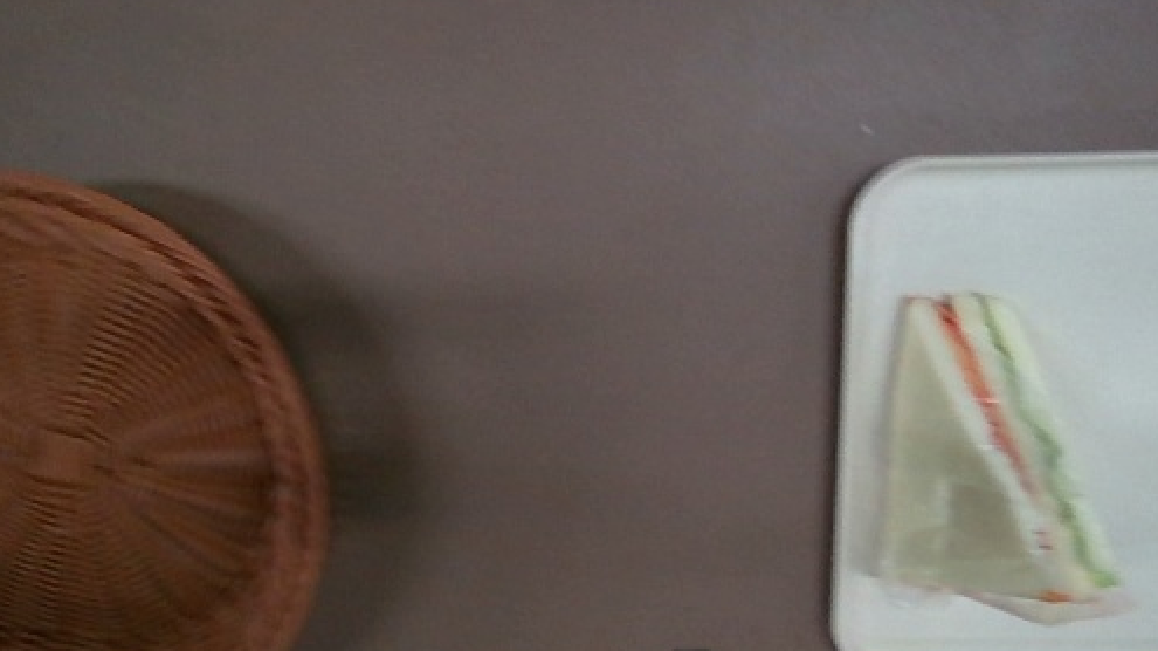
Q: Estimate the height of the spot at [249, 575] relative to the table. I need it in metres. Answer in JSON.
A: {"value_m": 0.017}
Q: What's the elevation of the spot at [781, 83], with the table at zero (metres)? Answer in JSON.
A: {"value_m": 0.000}
